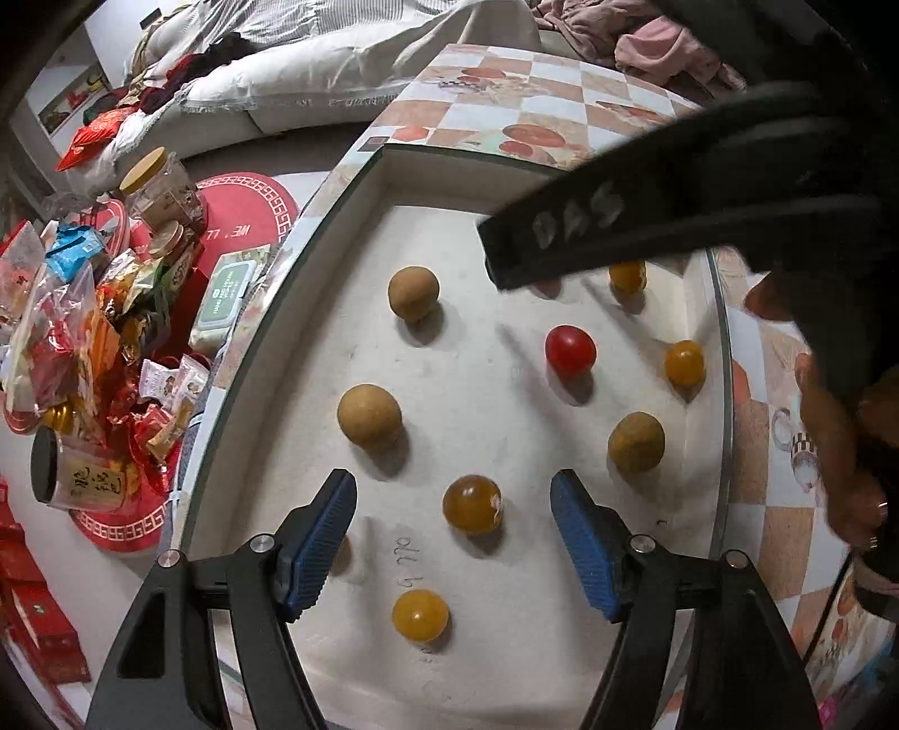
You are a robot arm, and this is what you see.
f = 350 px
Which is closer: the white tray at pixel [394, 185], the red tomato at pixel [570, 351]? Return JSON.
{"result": "red tomato"}

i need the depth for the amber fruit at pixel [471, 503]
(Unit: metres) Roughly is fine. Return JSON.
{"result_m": 0.12}

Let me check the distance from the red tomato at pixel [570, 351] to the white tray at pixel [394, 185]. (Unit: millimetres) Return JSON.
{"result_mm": 161}

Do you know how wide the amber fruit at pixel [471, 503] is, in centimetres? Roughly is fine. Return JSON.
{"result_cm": 2}

